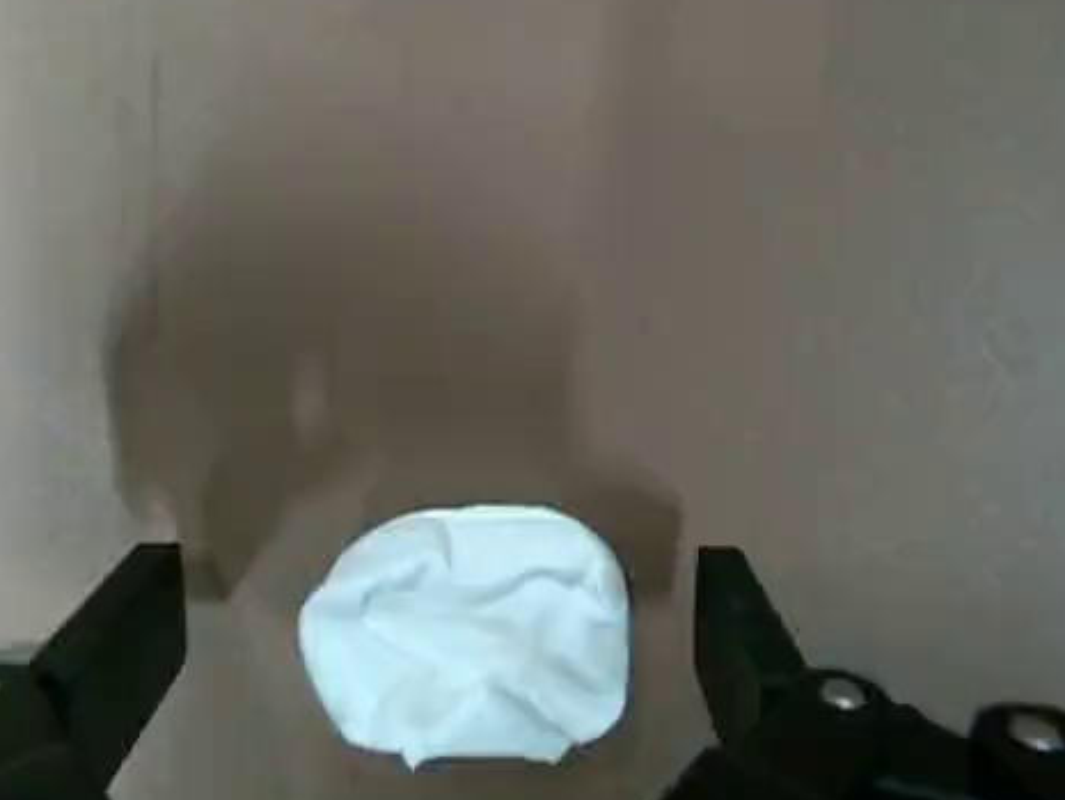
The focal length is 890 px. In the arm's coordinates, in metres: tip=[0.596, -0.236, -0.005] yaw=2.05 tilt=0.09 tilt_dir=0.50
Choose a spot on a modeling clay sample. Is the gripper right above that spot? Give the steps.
Modeling clay sample: pixel (468, 626)
Where the gripper would land: (444, 562)
Offset right in the picture: about 0.004 m
Offset up in the picture: about 0.001 m
Picture right, in the arm's axes = (cos(yaw), sin(yaw)) = (cos(2.05), sin(2.05)) = (-0.461, 0.887)
Picture up, in the arm's axes = (-sin(yaw), cos(yaw)) = (-0.887, -0.461)
Move = offset right * picture right + offset up * picture up = 0.004 * (-0.461, 0.887) + 0.001 * (-0.887, -0.461) = (-0.003, 0.003) m
New position = tip + move = (0.596, -0.236) + (-0.003, 0.003) = (0.593, -0.233) m
Distance to move = sqrt((-0.003)^2 + 0.003^2) = 0.004 m
Lined up (within 0.02 m)? 0.004 < 0.02, so yes
